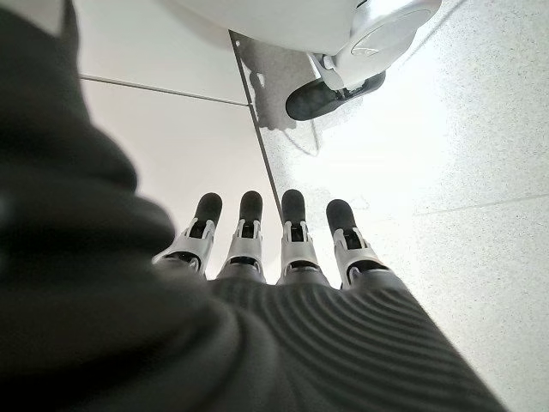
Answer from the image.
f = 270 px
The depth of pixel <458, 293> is 59 centimetres.
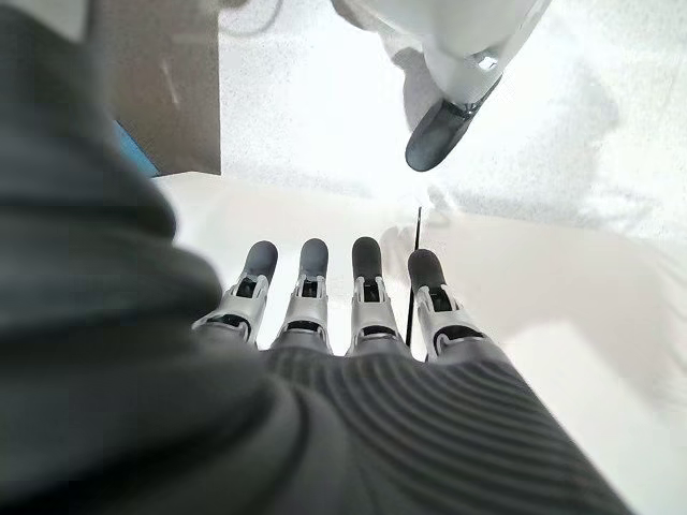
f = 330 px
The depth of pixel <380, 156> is 61 centimetres.
